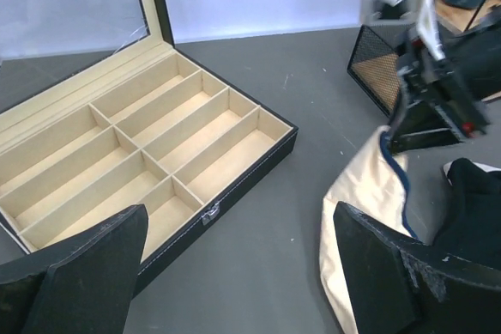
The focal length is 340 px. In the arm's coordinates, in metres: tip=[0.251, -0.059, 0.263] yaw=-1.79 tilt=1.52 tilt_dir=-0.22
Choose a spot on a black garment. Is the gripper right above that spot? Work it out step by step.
Black garment: pixel (473, 230)
Where the gripper would land: (233, 332)
Gap right in the picture ≈ 0.281 m
Gap up in the picture ≈ 0.109 m
Picture right, in the arm's axes = (cos(yaw), sin(yaw)) = (cos(-1.79), sin(-1.79)) = (-0.217, -0.976)
Picture up, in the arm's axes = (-sin(yaw), cos(yaw)) = (0.976, -0.217)
Move = gap right × picture right + gap up × picture up = 0.281 × (-0.217, -0.976) + 0.109 × (0.976, -0.217) = (0.045, -0.298) m
Target = tip + move = (0.251, -0.059) + (0.045, -0.298) = (0.296, -0.357) m
Distance to move = √(0.045² + (-0.298)²) = 0.301 m
Lined up (within 0.02 m)? 0.301 ≥ 0.02, so no
